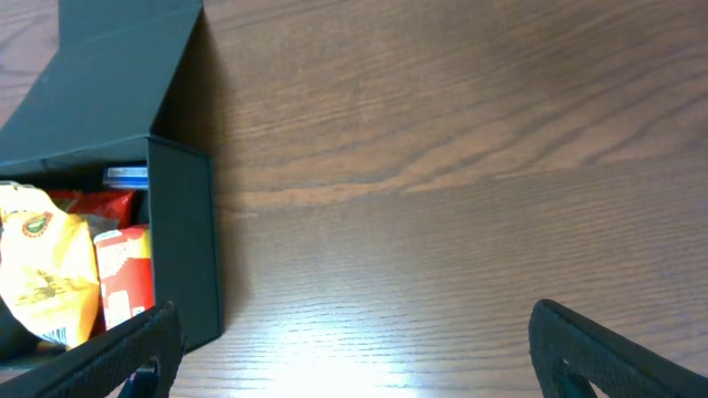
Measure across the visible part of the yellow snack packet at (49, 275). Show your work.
Real span ≈ 12.1 cm
Edge pixels: (49, 199), (49, 341)
Apparent span = 341 - 199 = 142 px
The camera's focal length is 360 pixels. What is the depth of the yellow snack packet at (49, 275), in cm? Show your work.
Depth = focal length * real span / apparent span = 360 * 12.1 / 142 = 30.7 cm
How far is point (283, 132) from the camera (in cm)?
34.5
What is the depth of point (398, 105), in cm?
31.9
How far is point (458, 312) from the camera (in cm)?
29.2
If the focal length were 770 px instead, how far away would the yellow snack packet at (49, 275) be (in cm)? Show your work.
Depth = focal length * real span / apparent span = 770 * 12.1 / 142 = 65.6 cm
